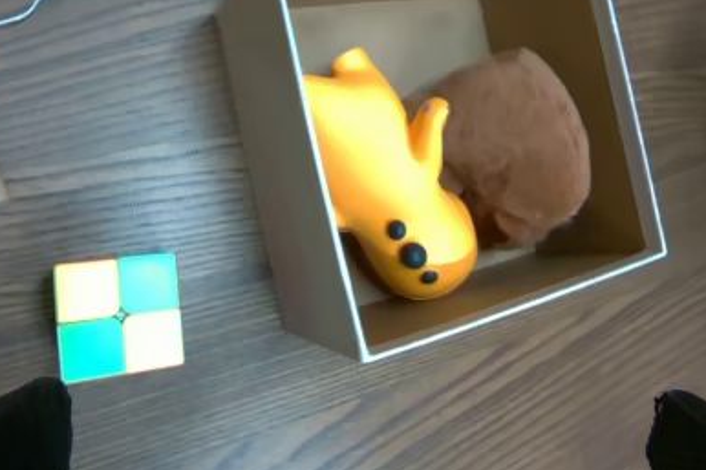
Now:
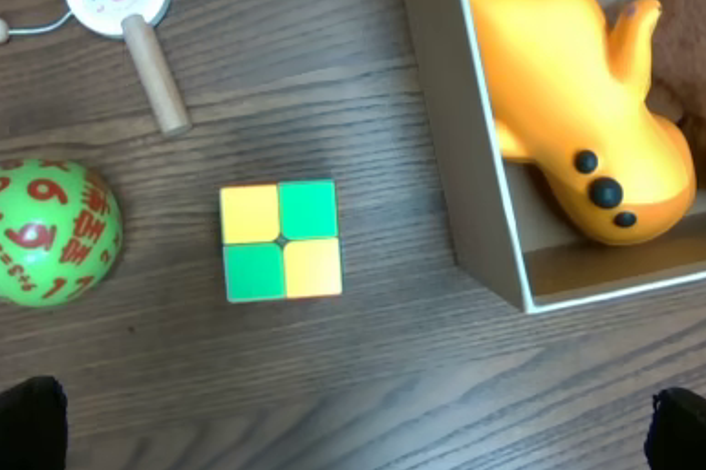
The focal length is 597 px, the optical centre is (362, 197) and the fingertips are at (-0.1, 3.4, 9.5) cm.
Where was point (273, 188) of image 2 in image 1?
[112, 262]
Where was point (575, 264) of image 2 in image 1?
[388, 318]
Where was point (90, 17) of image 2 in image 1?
out of view
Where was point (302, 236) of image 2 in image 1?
[143, 309]
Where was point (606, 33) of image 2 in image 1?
[407, 124]
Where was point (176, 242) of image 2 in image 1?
out of view
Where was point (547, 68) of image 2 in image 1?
[363, 151]
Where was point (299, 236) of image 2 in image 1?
[139, 309]
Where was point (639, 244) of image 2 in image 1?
[439, 297]
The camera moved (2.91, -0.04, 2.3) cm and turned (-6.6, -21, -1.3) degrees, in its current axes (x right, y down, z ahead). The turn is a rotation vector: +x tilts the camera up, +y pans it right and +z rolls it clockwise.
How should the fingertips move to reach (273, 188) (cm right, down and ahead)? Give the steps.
Match in image 1: (112, 262)
Lens distortion: small
Corrected for the turn = (112, 262) rotated by (6.6, 21, 1.3) degrees = (344, 187)
Parallax in x = 344 - 273 = 71 px
Pixels from centre = 344 - 362 = -18 px
Depth = (focal length · move right - pixels from centre · move ahead) / parallax = (597 · 2.91 - (-18) · 2.3) / 71 = (1737.27 - (-41.4)) / 71 = 1778.67 / 71 = 25.1 cm
Right of the camera = (x - centre x) · depth / focal length = (273 - 362) · 25.1 / 597 = -3.7 cm
Down from the camera = (y - centre y) · depth / focal length = (188 - 197) · 25.1 / 597 = -0.4 cm
From the fingertips = (right, down, depth) - fingertips = (-3.7, -0.4, 25.1) - (-0.1, 3.4, 9.5) = (-3.6, -3.8, 15.6) cm
Between the fingers? no
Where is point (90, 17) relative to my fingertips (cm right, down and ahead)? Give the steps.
Match in image 1: out of view, so can't triangulate
Depth by eye ≈ 28.4 cm
Right of the camera ≈ -13.1 cm
Down from the camera ≈ -8.7 cm
From the fingertips = (right, down, depth) - fingertips = (-13.1, -8.7, 28.4) - (-0.1, 3.4, 9.5) = (-13.0, -12.1, 18.9) cm
Between the fingers? no
